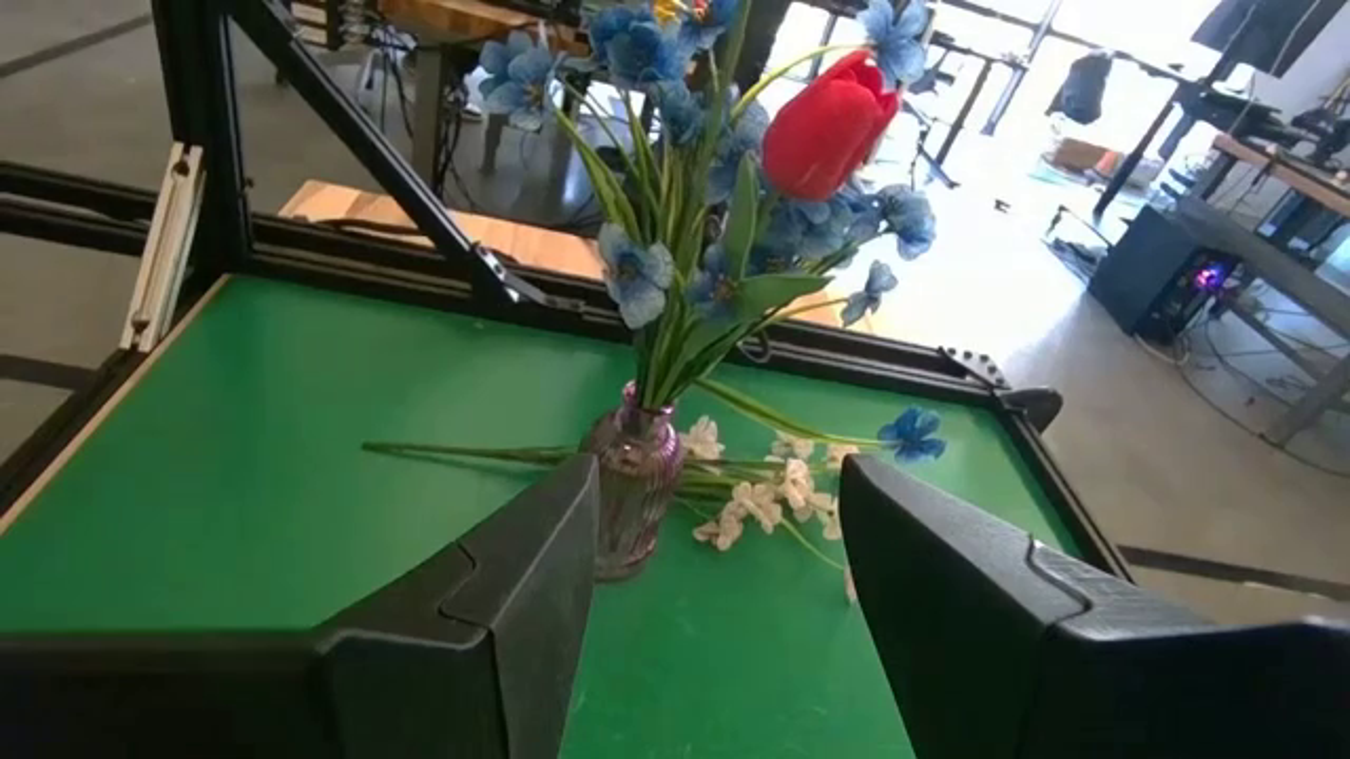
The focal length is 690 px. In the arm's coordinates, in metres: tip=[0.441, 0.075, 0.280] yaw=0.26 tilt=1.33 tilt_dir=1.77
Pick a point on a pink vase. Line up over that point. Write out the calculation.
Pink vase: pixel (631, 490)
Going straight down, the gripper lands: below the picture
Gap right in the picture ≈ 0.016 m
Gap up in the picture ≈ 0.195 m
Picture right, in the arm's axes = (cos(yaw), sin(yaw)) = (cos(0.26), sin(0.26)) = (0.966, 0.257)
Picture up, in the arm's axes = (-sin(yaw), cos(yaw)) = (-0.257, 0.966)
Move = gap right · picture right + gap up · picture up = 0.016 · (0.966, 0.257) + 0.195 · (-0.257, 0.966) = (-0.035, 0.192) m
Target = tip + move = (0.441, 0.075) + (-0.035, 0.192) = (0.406, 0.267) m
Distance to move = √((-0.035)² + 0.192²) = 0.195 m
Already lined up (within 0.02 m)? 0.195 ≥ 0.02, so no
